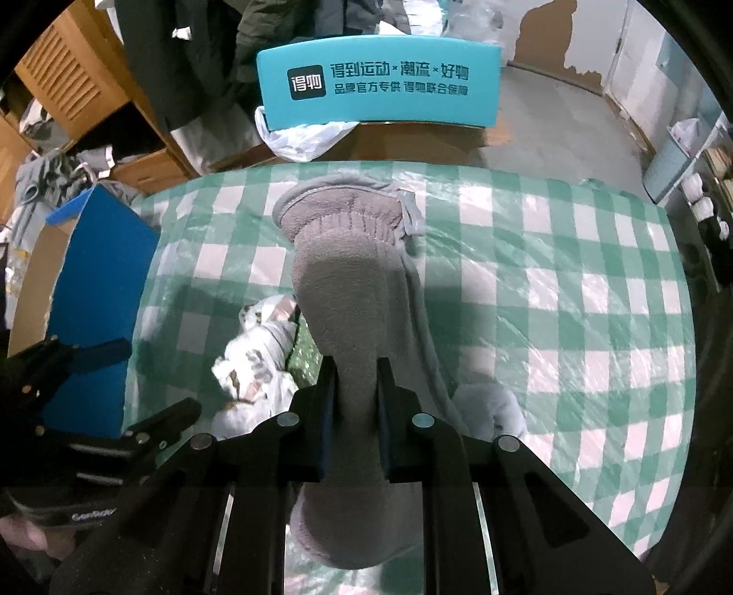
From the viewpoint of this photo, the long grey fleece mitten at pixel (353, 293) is 5 in away.
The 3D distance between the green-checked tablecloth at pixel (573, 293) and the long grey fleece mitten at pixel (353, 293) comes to 8 in.
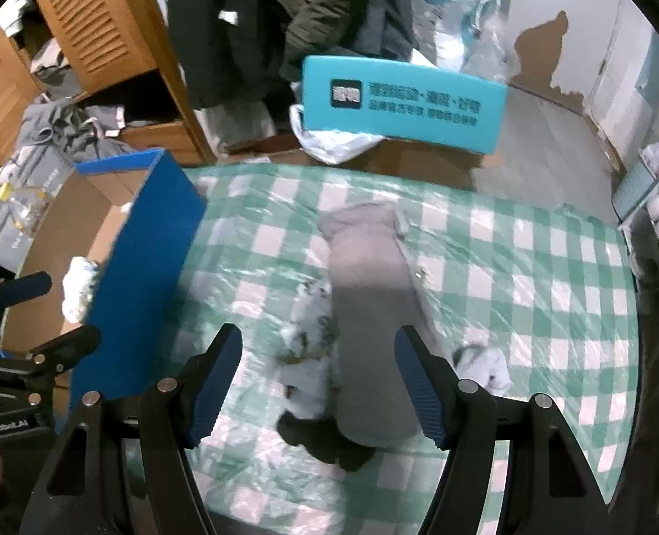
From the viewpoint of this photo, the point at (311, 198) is 12 in away.
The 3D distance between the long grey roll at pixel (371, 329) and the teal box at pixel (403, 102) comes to 14 in.
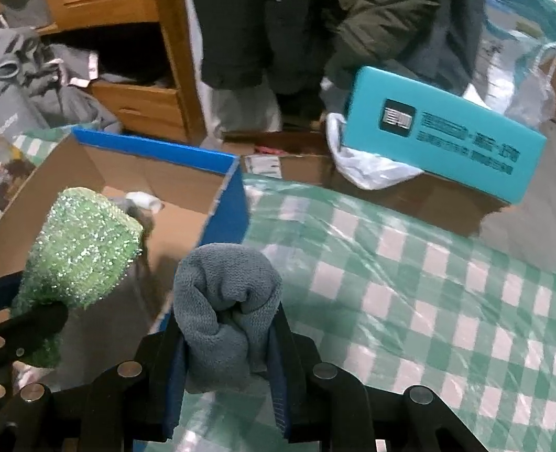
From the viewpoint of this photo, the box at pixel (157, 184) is 14 in away.
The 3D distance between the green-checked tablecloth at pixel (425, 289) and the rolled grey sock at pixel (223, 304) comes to 11 in.
